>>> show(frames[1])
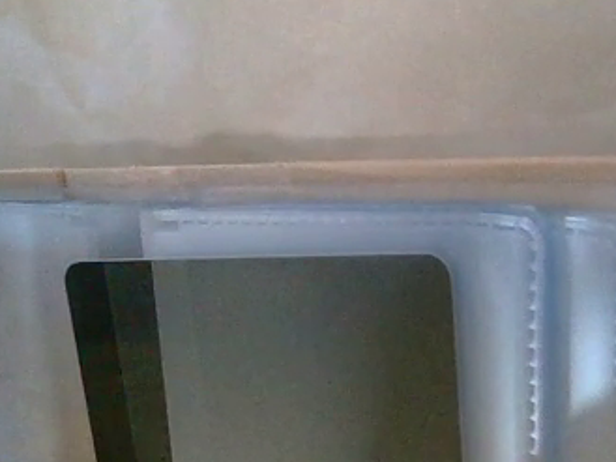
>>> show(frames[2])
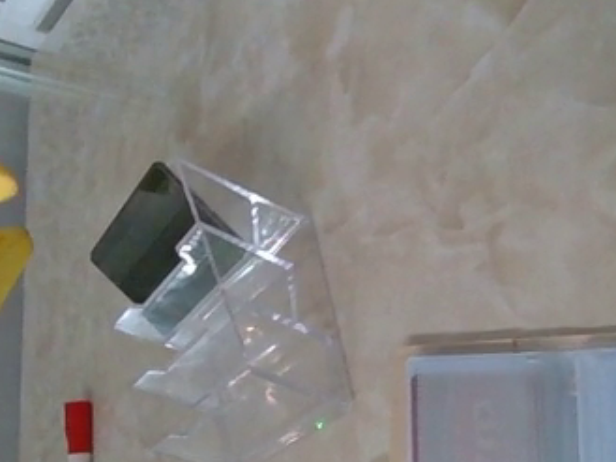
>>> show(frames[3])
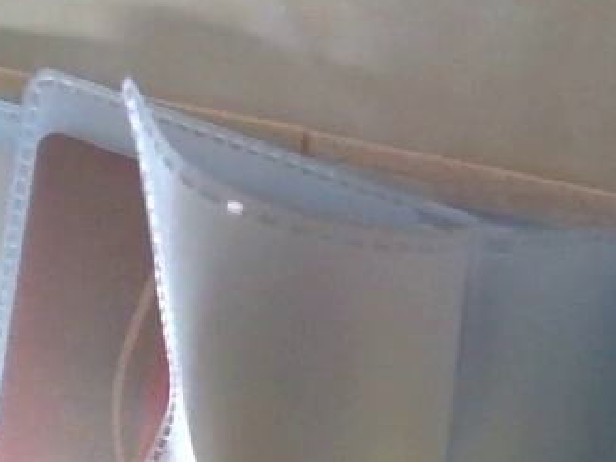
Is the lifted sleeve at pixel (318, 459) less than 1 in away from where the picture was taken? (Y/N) N.
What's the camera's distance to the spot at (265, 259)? 3 in.
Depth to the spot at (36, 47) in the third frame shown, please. 4 in.
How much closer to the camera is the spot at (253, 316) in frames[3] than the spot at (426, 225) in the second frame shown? 8 in.
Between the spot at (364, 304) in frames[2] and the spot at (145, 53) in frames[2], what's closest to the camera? The spot at (364, 304) in frames[2].
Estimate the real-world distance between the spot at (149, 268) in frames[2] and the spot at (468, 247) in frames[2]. 7 in.
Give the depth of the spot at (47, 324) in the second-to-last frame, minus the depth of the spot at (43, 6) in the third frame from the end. 21 in.
